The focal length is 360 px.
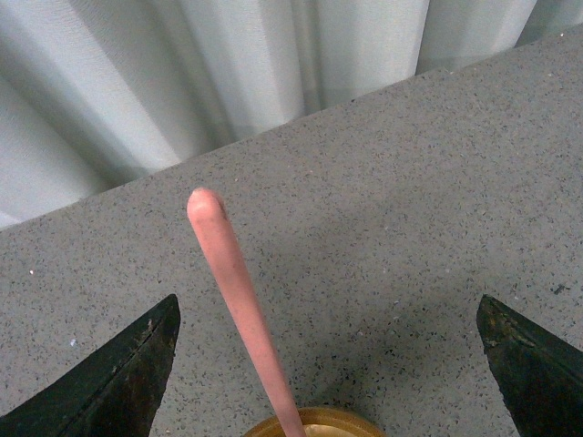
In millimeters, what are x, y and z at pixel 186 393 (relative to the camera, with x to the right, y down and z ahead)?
(-76, 123, 258)

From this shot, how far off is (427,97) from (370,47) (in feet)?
0.24

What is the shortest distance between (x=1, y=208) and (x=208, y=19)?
0.25m

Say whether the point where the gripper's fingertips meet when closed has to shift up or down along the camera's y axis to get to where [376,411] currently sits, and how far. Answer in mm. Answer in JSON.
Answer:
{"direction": "down", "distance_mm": 103}

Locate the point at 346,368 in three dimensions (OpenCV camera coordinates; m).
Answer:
(0.038, 0.102, 0.253)

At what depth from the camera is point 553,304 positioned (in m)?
0.26

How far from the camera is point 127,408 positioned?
0.07 meters

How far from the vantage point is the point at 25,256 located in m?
0.33

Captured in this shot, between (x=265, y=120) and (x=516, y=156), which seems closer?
(x=516, y=156)

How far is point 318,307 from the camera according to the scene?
0.27 m

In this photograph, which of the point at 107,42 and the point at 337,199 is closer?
the point at 107,42

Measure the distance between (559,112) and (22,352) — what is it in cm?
50.6

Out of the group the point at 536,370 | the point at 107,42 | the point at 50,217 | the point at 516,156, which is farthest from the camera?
the point at 50,217

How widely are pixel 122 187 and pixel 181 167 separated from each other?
6.0 cm

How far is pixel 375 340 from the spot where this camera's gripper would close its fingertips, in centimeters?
17.8

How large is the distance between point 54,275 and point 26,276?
0.03 metres

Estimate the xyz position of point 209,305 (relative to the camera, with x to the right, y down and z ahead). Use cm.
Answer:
(-6.5, 6.5, 28.6)

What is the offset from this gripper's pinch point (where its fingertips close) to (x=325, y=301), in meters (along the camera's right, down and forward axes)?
(0.018, 0.037, 0.175)

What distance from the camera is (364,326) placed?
0.26 m

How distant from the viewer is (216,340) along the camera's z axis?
27.3 centimetres

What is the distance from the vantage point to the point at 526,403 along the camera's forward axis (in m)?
0.08

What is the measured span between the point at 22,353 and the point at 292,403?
0.28 m

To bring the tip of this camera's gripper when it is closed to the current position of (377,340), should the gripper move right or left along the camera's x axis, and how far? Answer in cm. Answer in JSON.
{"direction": "right", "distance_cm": 5.3}

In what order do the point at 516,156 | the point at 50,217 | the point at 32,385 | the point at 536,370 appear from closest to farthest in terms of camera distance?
the point at 536,370 → the point at 32,385 → the point at 516,156 → the point at 50,217

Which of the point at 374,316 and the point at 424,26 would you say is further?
the point at 424,26

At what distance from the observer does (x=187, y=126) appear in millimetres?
340

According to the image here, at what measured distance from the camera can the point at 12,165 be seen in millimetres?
295
